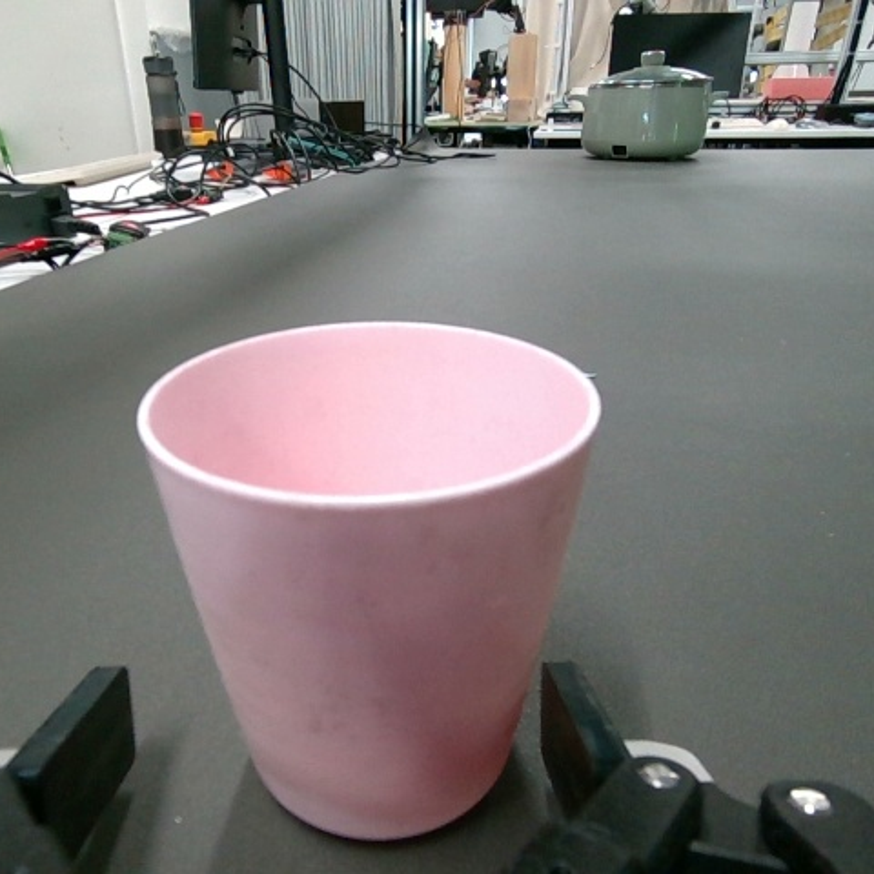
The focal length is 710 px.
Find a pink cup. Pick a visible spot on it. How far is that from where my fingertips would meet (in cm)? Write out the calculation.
Where the fingertips would meet: at (340, 711), depth: about 16.4 cm
Pink cup: at (348, 587), depth: about 9.3 cm
Ahead = object depth - fingertip depth = 9.3 - 16.4 = -7.1 cm
Right of the fingertips: about 0.6 cm
Down from the fingertips: about -4.3 cm
Total distance = sqrt(ahead^2 + right^2 + down^2) = sqrt((-7.1)^2 + 0.6^2 + (-4.3)^2) = 8.3 cm
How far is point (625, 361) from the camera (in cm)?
36.2
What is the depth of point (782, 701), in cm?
15.9
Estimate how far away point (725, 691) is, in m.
0.162
